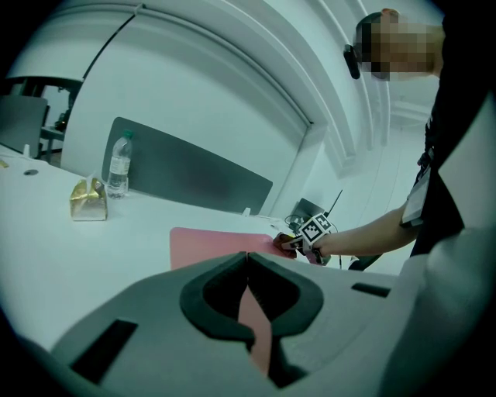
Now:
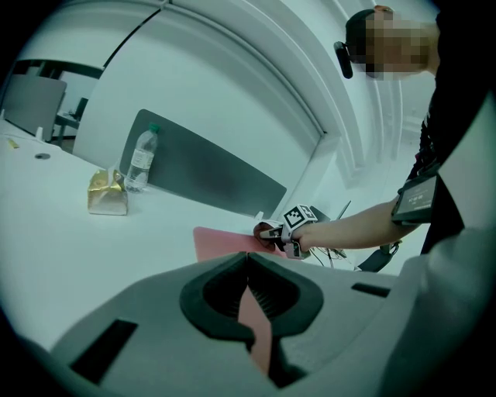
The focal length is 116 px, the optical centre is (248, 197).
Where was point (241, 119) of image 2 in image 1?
[221, 115]
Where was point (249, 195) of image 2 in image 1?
[233, 191]
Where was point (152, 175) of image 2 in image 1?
[132, 180]
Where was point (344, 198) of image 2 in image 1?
[336, 188]
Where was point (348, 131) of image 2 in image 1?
[335, 120]
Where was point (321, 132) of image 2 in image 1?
[307, 123]
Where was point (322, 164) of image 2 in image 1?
[311, 155]
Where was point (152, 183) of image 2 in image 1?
[133, 188]
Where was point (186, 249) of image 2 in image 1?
[162, 249]
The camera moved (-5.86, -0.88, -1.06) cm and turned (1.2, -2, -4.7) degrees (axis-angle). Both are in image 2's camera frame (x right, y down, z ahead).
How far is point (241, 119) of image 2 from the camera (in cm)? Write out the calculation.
Match in image 1: (221, 115)
Lens distortion: too large to triangulate
Estimated depth ≈ 66.7 cm
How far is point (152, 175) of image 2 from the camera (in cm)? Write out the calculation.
Match in image 1: (132, 180)
Lens distortion: too large to triangulate
Estimated depth ≈ 35.3 cm
